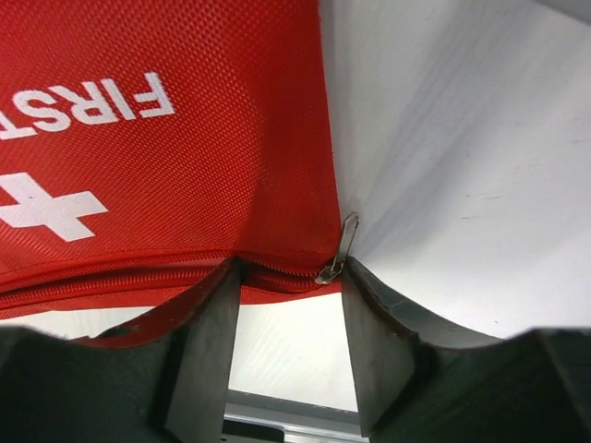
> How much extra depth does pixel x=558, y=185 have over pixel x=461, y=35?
1.2in
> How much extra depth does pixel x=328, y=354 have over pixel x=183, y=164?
3.8in
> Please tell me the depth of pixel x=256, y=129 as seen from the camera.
3.9in
